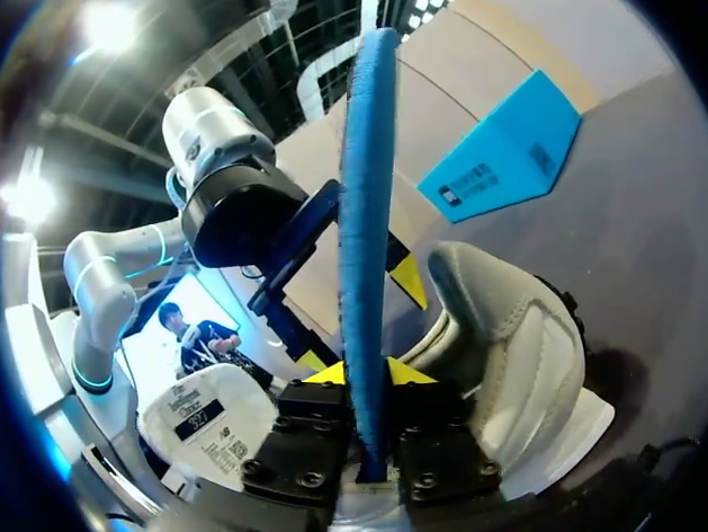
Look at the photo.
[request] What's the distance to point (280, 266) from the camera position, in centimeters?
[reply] Around 18 centimeters
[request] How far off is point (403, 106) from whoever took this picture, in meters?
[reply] Around 1.55 meters
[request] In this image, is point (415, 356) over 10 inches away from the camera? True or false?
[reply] False
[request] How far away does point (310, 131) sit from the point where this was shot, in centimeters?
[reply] Around 164 centimeters
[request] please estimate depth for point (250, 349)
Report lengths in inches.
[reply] Around 69 inches
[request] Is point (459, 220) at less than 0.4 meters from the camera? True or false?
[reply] False
